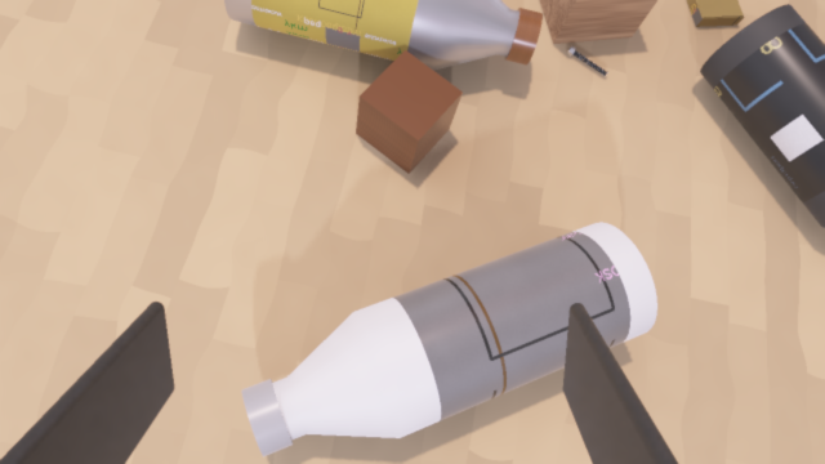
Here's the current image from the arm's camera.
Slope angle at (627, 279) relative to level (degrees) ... 10
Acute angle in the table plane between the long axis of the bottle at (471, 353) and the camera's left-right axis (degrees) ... 22
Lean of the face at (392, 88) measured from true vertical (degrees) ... 90
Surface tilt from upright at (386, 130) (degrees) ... 0
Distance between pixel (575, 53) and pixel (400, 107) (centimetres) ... 14.0
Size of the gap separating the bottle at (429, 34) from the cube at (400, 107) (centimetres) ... 0.5
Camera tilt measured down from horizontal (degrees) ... 68
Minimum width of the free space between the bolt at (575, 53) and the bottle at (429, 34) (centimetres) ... 3.4
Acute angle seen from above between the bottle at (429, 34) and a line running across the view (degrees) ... 11
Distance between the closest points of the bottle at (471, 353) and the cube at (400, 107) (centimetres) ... 7.1
